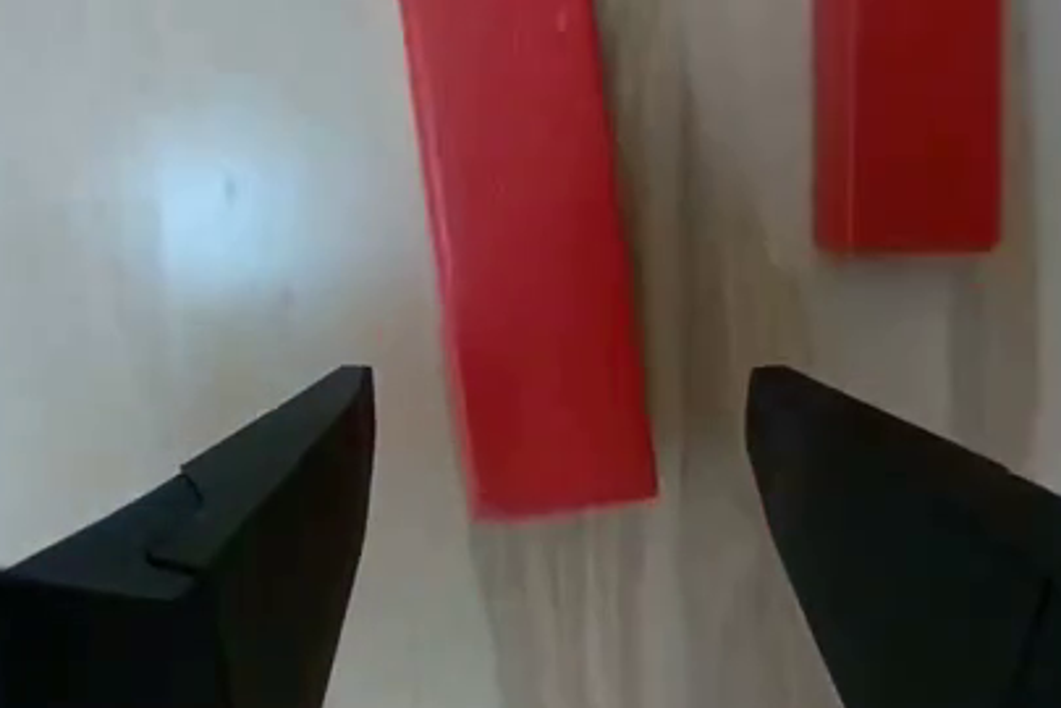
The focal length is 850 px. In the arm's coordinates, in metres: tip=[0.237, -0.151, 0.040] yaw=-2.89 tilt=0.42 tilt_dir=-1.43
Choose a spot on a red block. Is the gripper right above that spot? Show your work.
Red block: at (520, 213)
Spot straight below the gripper: (538, 396)
Gap right in the picture ≈ -0.002 m
Gap up in the picture ≈ 0.027 m
Picture right, in the arm's axes = (cos(yaw), sin(yaw)) = (cos(-2.89), sin(-2.89)) = (-0.969, -0.249)
Picture up, in the arm's axes = (-sin(yaw), cos(yaw)) = (0.249, -0.969)
Move = gap right · picture right + gap up · picture up = -0.002 · (-0.969, -0.249) + 0.027 · (0.249, -0.969) = (0.009, -0.026) m
Goal = tip + move = (0.237, -0.151) + (0.009, -0.026) = (0.246, -0.177) m
Distance to move = √(0.009² + (-0.026)²) = 0.028 m
Lined up (within 0.02 m)? 0.028 ≥ 0.02, so no
